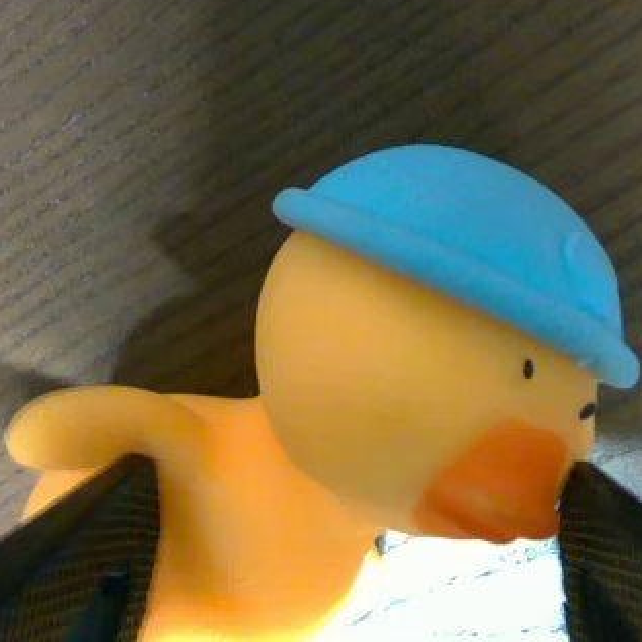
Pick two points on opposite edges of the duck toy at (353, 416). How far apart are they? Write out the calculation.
Physical span ≈ 7.7 cm
Edges: (150, 586), (585, 224)
Apparent span = √((585 − 150)² + (586 − 224)²) = 566 px
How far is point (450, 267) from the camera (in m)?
0.074
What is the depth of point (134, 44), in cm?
12.1
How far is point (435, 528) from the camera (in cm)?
8.2
